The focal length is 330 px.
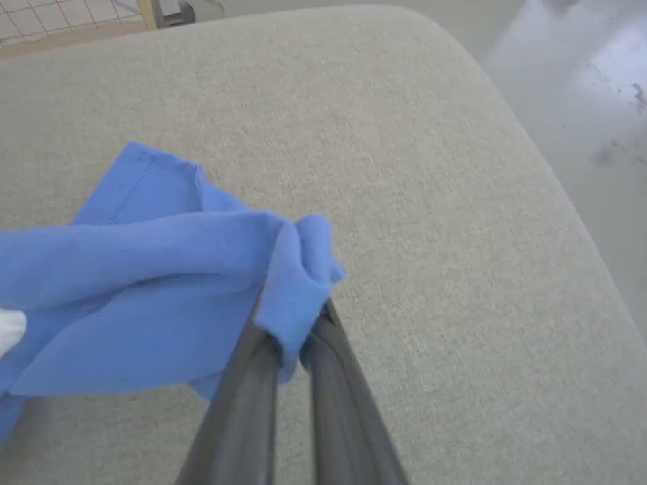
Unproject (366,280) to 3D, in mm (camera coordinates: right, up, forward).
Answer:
(25, -22, 198)

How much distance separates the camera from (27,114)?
0.662 ft

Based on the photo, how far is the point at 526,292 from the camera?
21.6 cm

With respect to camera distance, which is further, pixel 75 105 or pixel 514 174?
pixel 514 174

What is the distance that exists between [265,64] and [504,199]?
7.94 inches

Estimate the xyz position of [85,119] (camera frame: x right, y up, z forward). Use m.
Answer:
(-0.162, 0.085, 0.207)

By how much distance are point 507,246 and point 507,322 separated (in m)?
0.05

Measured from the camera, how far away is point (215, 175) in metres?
0.20

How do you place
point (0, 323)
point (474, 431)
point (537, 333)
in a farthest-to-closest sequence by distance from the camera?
point (537, 333)
point (474, 431)
point (0, 323)

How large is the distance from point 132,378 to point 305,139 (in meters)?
0.18

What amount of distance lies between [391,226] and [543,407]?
12.7 centimetres

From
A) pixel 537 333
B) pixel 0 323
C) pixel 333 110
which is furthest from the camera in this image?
pixel 333 110

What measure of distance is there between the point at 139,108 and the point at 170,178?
7.2 centimetres

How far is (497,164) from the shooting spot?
257 millimetres

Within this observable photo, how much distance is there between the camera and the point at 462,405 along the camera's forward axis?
183 millimetres

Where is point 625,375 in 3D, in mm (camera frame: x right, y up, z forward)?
(175, -77, 208)

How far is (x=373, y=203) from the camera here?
22.0 cm

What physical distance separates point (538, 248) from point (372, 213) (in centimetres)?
11.1

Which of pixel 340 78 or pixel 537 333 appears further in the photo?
pixel 340 78

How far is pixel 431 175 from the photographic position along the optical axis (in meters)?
0.24

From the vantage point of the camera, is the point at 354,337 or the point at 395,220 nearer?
the point at 354,337

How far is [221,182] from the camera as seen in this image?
203mm

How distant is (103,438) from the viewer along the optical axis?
13.9 centimetres
